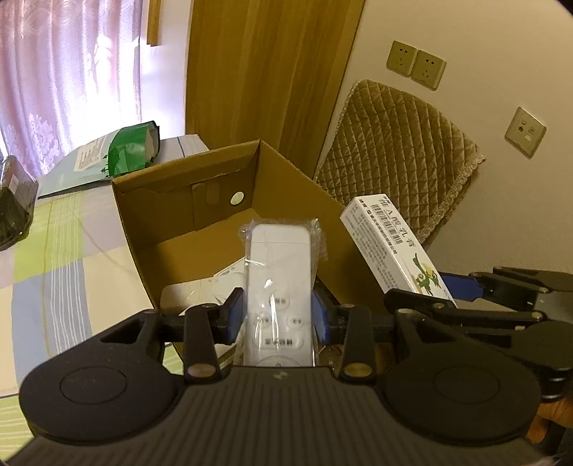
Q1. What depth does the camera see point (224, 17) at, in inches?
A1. Roughly 17.0 inches.

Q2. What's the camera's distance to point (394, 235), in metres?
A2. Roughly 0.188 metres.

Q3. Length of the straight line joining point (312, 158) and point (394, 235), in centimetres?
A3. Roughly 80.4 centimetres.

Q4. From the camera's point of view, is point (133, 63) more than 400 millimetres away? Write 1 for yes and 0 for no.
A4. 1

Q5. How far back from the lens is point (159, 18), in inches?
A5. Roughly 22.7 inches.

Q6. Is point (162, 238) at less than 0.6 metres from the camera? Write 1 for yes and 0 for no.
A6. 1

